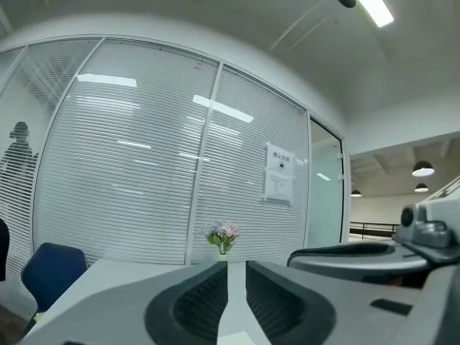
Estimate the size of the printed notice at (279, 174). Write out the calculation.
Real size ≈ 47.0 cm
Edge pixels: (277, 201), (281, 148)
Size in the image = √((281 − 277)² + (201 − 148)²) = 53 px
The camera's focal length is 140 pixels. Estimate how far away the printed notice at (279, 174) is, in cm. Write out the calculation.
Depth = focal length × real size / size in the image = 140 × 47.0 / 53 = 124.2 cm
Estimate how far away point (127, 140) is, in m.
0.727
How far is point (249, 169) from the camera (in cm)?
107.8
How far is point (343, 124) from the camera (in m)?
1.920
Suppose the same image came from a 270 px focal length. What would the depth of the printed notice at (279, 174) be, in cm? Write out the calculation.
Depth = focal length × real size / size in the image = 270 × 47.0 / 53 = 239.4 cm
